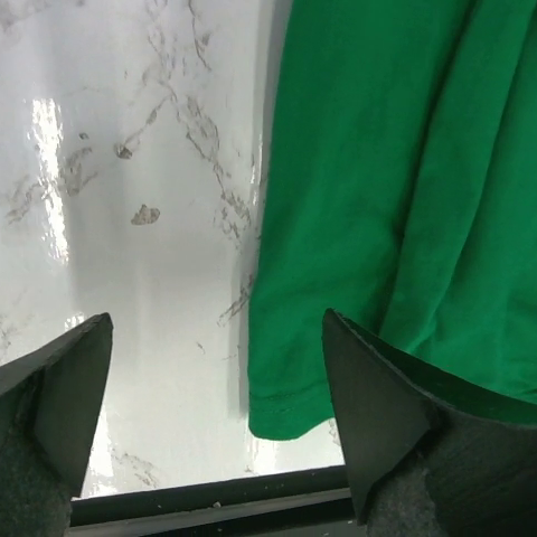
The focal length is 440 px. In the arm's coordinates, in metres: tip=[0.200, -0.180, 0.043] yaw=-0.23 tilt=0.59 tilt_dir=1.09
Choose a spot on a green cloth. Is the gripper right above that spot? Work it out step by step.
Green cloth: at (418, 212)
Going straight down, the gripper lands at: (202, 289)
Error right in the image ~ 0.084 m
Error up in the image ~ 0.032 m
Image right, in the arm's axes = (cos(yaw), sin(yaw)) = (cos(-0.23), sin(-0.23)) = (0.974, -0.228)
Image up, in the arm's axes = (-sin(yaw), cos(yaw)) = (0.228, 0.974)
Move = error right * image right + error up * image up = 0.084 * (0.974, -0.228) + 0.032 * (0.228, 0.974) = (0.089, 0.012) m
Target = tip + move = (0.200, -0.180) + (0.089, 0.012) = (0.289, -0.168) m
Distance to move = sqrt(0.089**2 + 0.012**2) = 0.090 m
Lined up (within 0.02 m)? 0.090 >= 0.02, so no
